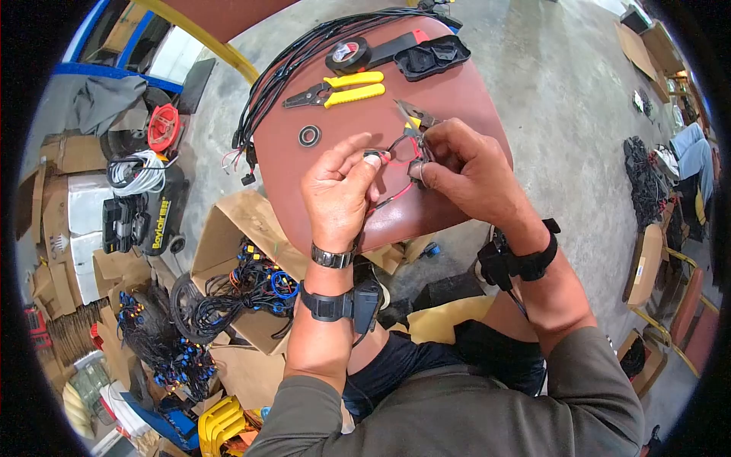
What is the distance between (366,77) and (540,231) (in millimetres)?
307

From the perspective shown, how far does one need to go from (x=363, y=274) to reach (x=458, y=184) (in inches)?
23.25

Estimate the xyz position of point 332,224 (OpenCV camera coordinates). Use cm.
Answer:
(-4.0, -0.9, 24.0)

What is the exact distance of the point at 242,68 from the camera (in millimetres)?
327

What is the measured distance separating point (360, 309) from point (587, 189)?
3.208 feet

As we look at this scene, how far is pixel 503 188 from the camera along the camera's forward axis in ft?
0.649

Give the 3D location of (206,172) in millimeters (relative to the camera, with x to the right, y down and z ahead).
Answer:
(-783, -285, 881)

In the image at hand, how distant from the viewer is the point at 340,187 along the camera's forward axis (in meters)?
0.236

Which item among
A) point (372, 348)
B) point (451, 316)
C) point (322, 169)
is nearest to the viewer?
point (322, 169)

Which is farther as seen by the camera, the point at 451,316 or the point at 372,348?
the point at 451,316

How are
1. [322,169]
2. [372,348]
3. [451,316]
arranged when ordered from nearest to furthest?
1. [322,169]
2. [372,348]
3. [451,316]

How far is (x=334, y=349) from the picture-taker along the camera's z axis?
290mm

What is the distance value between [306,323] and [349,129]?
0.276 m

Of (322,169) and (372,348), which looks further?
(372,348)

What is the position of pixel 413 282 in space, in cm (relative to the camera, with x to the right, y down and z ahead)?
(14.9, 17.7, 80.2)

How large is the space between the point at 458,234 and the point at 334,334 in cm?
60.4

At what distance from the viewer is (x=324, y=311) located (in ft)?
0.899

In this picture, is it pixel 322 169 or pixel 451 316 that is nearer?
pixel 322 169

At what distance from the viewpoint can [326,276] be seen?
265mm

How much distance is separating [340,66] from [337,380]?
45.9 cm

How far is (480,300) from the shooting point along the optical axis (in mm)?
517

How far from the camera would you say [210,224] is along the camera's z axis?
60.0 cm

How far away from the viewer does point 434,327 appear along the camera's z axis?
0.513 meters
